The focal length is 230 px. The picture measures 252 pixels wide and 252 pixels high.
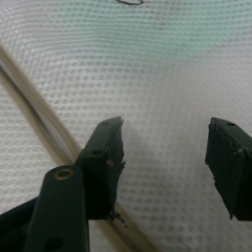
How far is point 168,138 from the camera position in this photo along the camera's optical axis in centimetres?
13.9

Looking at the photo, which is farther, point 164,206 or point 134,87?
point 134,87

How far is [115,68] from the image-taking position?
0.159 m

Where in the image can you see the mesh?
[214,68]

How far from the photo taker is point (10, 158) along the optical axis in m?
0.139

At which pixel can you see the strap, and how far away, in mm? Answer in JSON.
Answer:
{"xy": [25, 100], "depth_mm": 155}

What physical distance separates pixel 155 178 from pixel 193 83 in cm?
7.2

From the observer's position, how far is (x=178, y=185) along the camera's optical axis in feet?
0.416

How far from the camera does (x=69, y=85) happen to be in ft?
0.510

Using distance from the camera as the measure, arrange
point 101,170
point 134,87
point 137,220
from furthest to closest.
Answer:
point 134,87 → point 137,220 → point 101,170

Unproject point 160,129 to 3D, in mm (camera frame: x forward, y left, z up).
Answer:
(141, -21, -2)

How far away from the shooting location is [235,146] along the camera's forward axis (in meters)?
0.075

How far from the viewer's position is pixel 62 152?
13.7cm

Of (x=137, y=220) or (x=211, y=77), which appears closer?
(x=137, y=220)

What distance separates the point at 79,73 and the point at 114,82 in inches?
1.00

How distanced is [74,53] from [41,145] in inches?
2.77

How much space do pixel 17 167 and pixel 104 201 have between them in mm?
82

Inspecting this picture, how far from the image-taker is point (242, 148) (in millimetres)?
72

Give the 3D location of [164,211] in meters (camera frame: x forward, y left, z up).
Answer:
(0.121, -0.021, -0.046)
